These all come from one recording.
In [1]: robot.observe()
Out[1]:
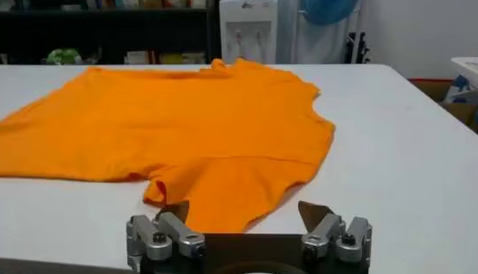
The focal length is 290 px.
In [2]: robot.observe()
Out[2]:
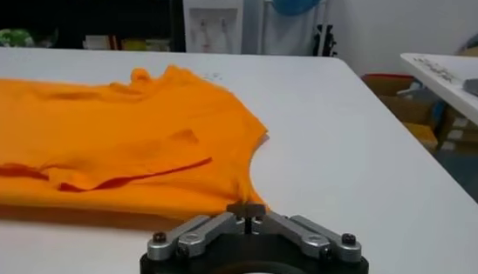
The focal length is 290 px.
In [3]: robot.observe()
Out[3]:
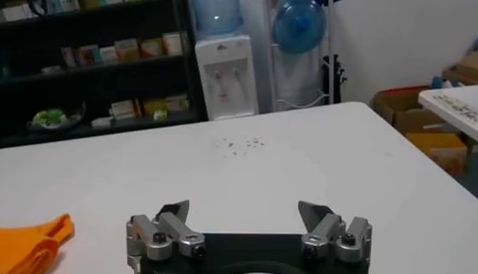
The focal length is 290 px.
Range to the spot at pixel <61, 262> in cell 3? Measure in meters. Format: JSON {"answer_m": 0.4}
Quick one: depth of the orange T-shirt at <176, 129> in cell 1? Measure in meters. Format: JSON {"answer_m": 0.4}
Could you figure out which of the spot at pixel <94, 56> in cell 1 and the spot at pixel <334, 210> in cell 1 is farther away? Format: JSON {"answer": "spot at pixel <94, 56> in cell 1"}
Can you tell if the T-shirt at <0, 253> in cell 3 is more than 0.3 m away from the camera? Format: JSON {"answer": true}
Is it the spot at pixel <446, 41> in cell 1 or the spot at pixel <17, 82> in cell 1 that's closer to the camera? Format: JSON {"answer": "spot at pixel <17, 82> in cell 1"}
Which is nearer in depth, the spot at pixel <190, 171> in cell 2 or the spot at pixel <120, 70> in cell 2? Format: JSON {"answer": "spot at pixel <190, 171> in cell 2"}
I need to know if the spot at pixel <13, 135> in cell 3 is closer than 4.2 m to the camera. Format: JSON {"answer": true}
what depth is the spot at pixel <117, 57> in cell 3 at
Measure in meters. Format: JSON {"answer_m": 1.8}
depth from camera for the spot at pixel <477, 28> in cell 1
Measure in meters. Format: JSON {"answer_m": 1.8}
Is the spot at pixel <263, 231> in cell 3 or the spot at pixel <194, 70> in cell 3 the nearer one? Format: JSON {"answer": "spot at pixel <263, 231> in cell 3"}
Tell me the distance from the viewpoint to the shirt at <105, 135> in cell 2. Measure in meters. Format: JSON {"answer_m": 0.4}
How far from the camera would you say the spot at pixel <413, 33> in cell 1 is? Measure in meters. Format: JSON {"answer_m": 1.8}
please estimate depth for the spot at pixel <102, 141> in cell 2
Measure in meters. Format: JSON {"answer_m": 0.3}
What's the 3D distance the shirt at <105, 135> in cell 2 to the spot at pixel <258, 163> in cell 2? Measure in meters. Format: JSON {"answer_m": 0.2}
